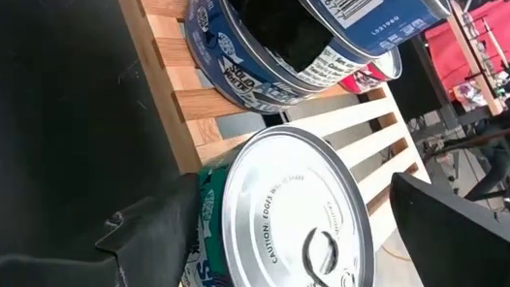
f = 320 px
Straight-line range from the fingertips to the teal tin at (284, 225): 0.021 meters.
